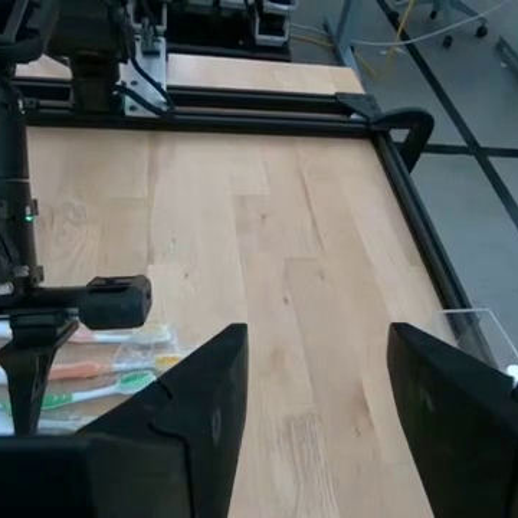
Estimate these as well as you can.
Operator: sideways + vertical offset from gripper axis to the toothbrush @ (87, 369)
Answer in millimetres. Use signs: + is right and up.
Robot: (-164, -161)
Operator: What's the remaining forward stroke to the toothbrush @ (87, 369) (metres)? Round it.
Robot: 0.23
